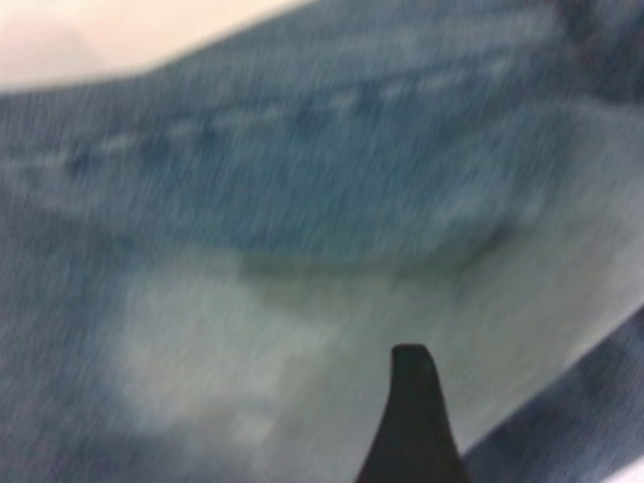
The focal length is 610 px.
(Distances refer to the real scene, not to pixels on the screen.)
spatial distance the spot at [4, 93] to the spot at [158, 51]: 5.0 centimeters
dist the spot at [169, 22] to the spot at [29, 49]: 4.6 centimeters
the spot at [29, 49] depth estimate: 20.2 centimeters
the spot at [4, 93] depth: 19.9 centimeters
